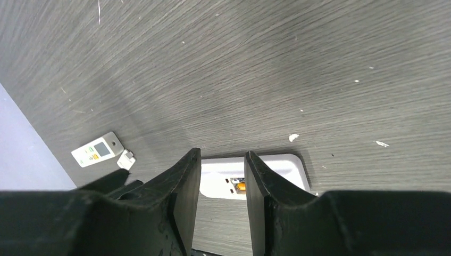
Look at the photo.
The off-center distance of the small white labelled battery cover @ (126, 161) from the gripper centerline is 160 mm left.
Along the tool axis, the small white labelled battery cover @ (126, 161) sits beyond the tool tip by 113 mm.
